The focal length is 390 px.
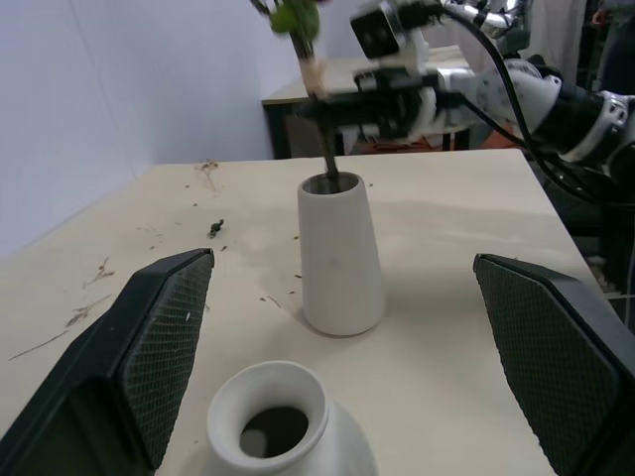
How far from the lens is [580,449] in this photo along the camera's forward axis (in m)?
0.06

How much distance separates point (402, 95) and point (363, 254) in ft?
0.44

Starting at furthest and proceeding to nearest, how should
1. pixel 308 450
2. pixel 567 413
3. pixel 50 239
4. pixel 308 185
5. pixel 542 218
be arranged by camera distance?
1. pixel 50 239
2. pixel 542 218
3. pixel 308 185
4. pixel 308 450
5. pixel 567 413

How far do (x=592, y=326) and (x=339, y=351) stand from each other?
0.997ft

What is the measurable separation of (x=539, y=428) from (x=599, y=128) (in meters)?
0.35

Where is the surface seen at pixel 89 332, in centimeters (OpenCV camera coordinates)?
(-3.7, 1.5, 6.4)

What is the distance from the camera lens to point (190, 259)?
0.09m

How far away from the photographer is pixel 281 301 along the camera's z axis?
0.42 m

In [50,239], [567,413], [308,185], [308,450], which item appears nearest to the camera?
[567,413]

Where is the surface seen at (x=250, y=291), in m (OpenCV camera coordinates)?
(-0.077, 0.059, 0.448)

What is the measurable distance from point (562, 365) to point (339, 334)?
1.003 ft

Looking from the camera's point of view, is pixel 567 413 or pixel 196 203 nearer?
pixel 567 413

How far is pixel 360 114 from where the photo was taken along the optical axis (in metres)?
0.32

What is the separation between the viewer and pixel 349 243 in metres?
0.33

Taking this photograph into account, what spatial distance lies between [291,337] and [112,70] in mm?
671

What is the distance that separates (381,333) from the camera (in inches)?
14.43

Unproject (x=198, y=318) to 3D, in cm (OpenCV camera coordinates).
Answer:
(-2.7, 1.8, 9.1)

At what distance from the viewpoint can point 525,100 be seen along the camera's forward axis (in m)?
0.34

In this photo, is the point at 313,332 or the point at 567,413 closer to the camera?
the point at 567,413

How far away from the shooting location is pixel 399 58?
1.089 feet

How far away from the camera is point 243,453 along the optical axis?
6.38 inches

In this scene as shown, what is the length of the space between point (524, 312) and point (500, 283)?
0.51 inches
